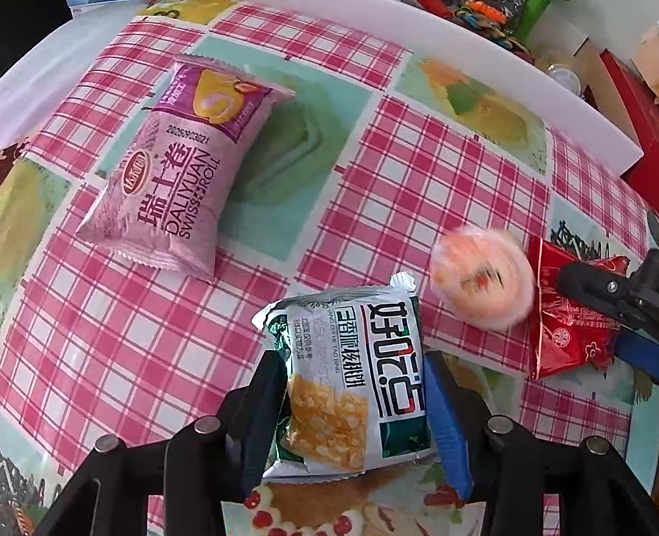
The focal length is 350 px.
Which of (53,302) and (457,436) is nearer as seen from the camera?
(457,436)

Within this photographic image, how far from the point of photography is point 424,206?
0.558ft

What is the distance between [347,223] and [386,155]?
0.05m

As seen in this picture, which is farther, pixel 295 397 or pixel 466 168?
pixel 466 168

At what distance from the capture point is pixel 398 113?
183mm

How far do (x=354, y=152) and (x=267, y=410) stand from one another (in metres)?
0.13

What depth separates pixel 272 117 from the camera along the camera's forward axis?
169 mm

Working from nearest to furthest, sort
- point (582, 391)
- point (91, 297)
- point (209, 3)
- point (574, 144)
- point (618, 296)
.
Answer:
point (618, 296)
point (91, 297)
point (582, 391)
point (209, 3)
point (574, 144)

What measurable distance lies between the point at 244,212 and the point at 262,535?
0.460 ft

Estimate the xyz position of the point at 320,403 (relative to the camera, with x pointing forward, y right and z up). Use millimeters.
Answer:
(104, -3, -43)

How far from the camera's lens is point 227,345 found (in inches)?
5.22

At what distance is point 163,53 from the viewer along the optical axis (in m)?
0.17

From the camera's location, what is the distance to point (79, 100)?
15.5 centimetres

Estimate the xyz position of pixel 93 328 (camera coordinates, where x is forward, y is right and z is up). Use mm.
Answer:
(124, -103, -26)

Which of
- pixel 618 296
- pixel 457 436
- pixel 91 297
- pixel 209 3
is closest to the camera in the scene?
pixel 457 436

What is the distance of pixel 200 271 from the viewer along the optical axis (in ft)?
0.43

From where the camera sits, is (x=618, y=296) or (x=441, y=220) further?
(x=441, y=220)

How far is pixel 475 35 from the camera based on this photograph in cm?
20.7

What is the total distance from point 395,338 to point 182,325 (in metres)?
0.09

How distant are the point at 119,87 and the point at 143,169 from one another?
0.10 metres

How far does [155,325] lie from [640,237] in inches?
13.33

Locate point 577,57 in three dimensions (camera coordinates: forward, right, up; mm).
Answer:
(363, 383, 336)

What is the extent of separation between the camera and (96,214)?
114mm
